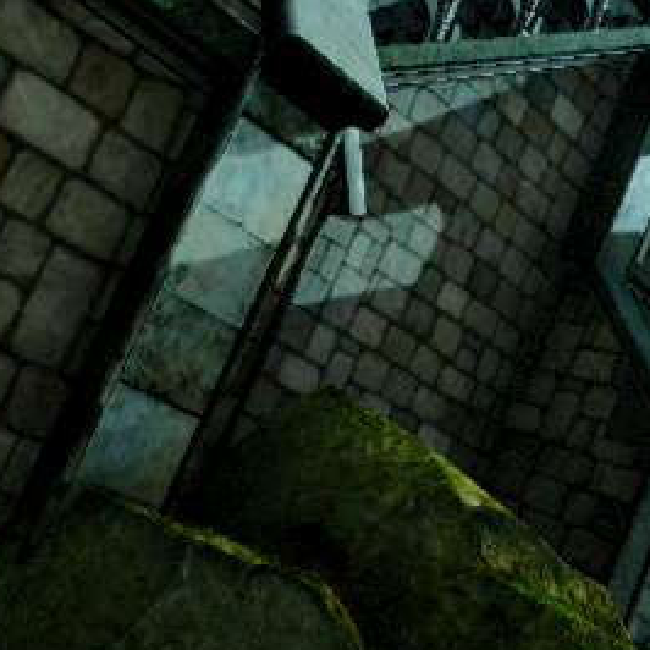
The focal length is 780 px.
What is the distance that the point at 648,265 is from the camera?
1002 centimetres

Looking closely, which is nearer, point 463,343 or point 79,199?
point 79,199

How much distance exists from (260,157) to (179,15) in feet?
2.76

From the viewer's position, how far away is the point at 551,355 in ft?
28.0

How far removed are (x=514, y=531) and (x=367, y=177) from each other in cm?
378

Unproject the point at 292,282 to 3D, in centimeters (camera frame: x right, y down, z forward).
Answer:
(-28, -32, 572)

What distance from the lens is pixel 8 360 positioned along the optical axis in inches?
147

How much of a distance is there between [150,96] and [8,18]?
841mm

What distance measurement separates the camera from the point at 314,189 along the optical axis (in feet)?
14.4

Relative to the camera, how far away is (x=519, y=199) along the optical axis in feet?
27.4

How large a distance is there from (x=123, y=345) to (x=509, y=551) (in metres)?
2.05

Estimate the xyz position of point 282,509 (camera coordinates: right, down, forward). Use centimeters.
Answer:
(-27, 100, 438)

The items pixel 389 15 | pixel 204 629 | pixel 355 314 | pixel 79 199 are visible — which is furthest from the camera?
pixel 389 15

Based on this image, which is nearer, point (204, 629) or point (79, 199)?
point (204, 629)

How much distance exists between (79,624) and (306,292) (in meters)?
3.92

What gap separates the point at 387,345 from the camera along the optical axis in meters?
7.47

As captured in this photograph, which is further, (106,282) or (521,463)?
(521,463)

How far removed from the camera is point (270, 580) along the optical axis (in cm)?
331

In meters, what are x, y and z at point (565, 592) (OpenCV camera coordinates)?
(1.08, 1.25, 4.07)

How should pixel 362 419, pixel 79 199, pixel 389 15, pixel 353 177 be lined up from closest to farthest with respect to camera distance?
pixel 79 199 → pixel 362 419 → pixel 353 177 → pixel 389 15

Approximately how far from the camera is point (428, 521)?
12.7ft

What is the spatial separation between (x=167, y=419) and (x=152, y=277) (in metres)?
0.76

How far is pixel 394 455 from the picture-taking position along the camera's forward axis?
171 inches
